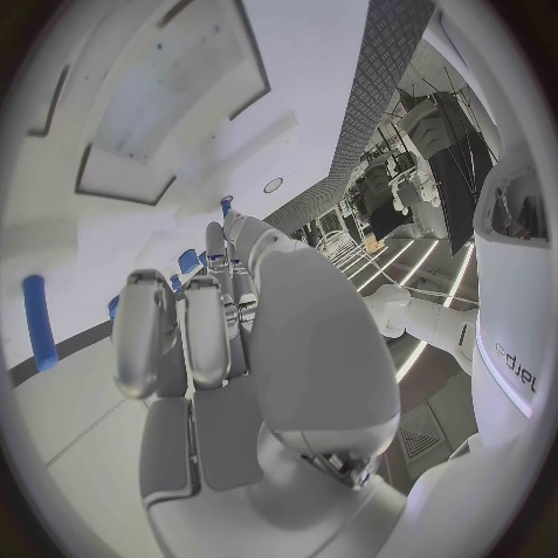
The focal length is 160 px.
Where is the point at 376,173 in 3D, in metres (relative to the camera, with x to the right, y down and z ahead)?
(1.114, -0.957, 1.448)

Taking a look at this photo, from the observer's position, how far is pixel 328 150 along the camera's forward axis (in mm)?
140

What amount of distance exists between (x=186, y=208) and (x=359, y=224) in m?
3.373

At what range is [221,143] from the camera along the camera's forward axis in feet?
0.223

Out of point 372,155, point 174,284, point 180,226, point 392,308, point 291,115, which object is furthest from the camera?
point 372,155

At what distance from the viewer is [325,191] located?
29.7cm

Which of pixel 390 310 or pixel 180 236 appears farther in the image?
pixel 390 310

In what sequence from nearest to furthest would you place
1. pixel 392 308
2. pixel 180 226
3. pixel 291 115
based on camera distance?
1. pixel 291 115
2. pixel 180 226
3. pixel 392 308

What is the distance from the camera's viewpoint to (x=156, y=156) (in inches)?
1.63

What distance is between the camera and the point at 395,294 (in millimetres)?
361

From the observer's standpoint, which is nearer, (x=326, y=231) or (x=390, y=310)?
(x=390, y=310)

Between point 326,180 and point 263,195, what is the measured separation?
0.140 metres

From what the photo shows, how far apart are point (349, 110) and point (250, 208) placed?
0.126 metres

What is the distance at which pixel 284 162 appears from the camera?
12.1 centimetres

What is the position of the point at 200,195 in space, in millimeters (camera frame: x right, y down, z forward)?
(-56, -48, 98)

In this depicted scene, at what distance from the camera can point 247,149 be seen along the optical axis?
0.274 feet

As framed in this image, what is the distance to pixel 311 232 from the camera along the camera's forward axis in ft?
2.394

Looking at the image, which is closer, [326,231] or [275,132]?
[275,132]

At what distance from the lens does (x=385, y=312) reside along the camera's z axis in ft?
1.183

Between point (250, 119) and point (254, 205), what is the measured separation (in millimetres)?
104

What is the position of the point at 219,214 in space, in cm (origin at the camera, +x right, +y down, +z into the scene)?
(-5.7, -4.9, 13.9)

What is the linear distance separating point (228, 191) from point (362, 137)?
0.169 meters
